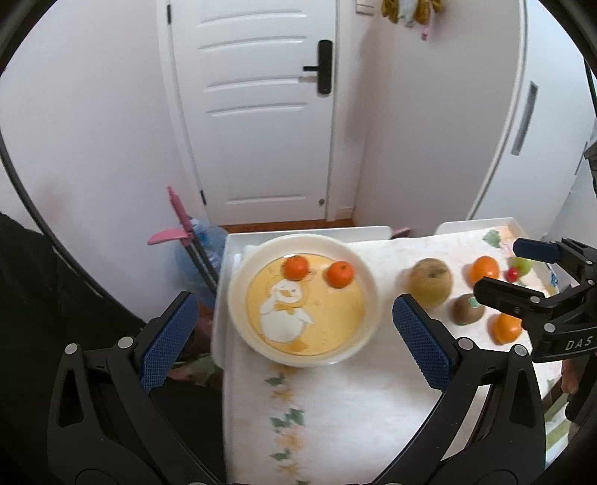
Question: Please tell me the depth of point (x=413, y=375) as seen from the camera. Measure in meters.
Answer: Depth: 0.217 m.

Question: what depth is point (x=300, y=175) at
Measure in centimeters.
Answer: 126.8 cm or so.

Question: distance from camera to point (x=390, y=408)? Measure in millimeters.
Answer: The depth is 191 mm.

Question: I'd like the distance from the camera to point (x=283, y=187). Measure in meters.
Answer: Roughly 1.314 m from the viewpoint.

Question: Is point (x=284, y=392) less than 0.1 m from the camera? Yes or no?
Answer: no

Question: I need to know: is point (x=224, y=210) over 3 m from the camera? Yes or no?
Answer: no

